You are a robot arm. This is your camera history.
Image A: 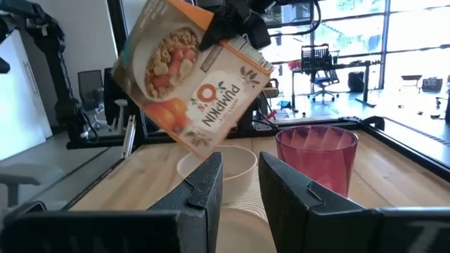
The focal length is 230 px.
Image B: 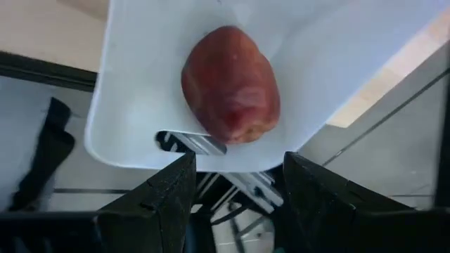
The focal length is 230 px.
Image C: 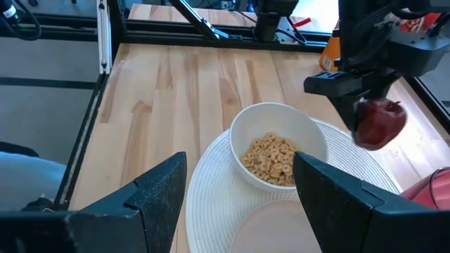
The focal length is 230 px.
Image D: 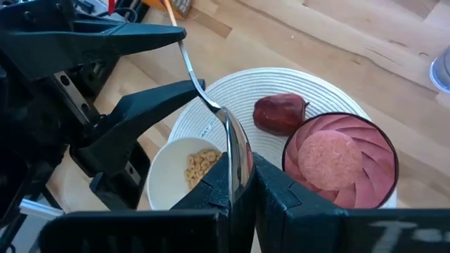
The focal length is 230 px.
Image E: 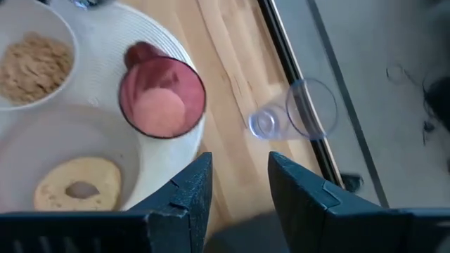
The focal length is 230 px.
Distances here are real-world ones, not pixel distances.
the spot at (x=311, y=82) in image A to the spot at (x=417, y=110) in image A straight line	61.0 in
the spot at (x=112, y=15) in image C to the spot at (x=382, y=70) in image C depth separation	7.0 in
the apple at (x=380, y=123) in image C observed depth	11.9 in
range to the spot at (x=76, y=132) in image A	31.3 in
